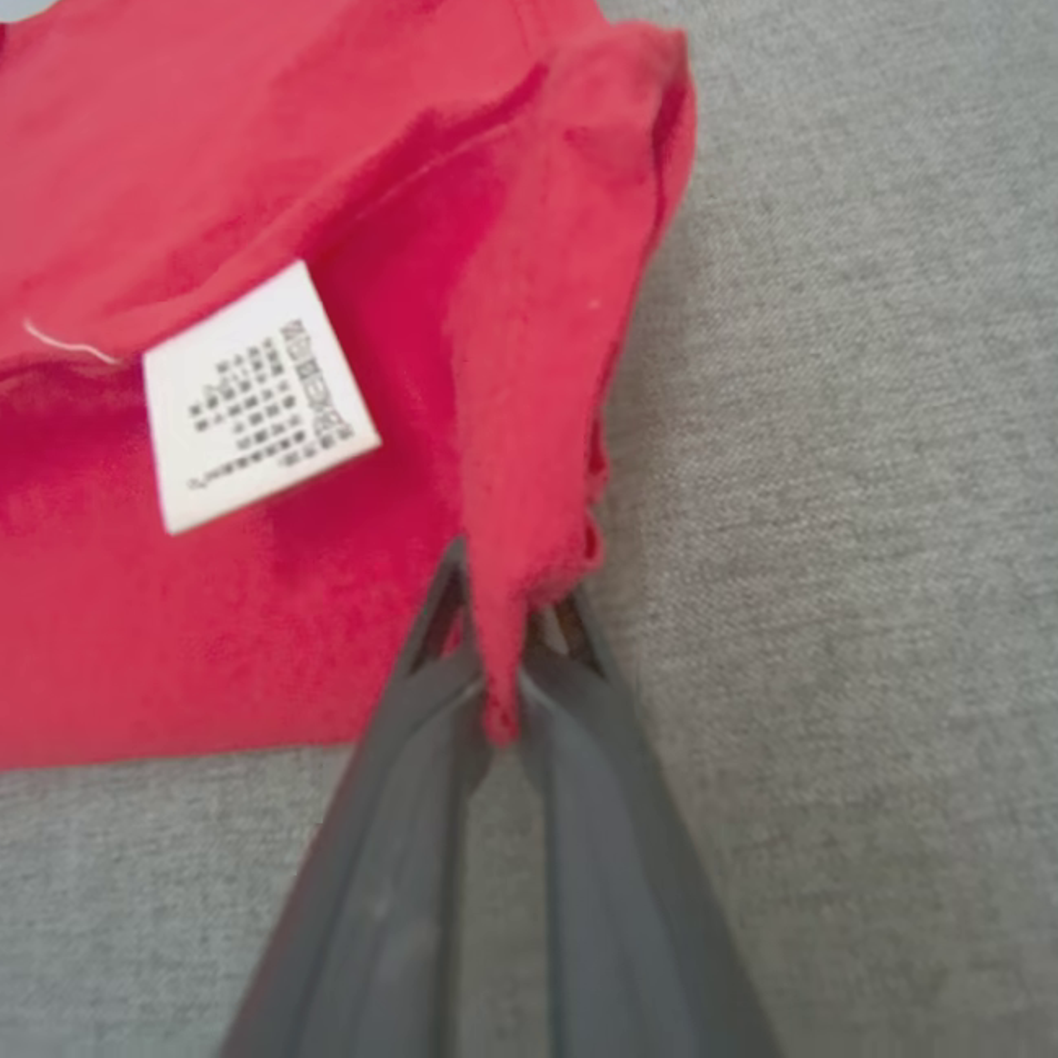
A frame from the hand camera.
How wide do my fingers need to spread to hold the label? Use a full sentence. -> The width of the label is 27 millimeters.
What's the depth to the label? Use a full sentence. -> Measured from the camera, the label is 102 millimeters away.
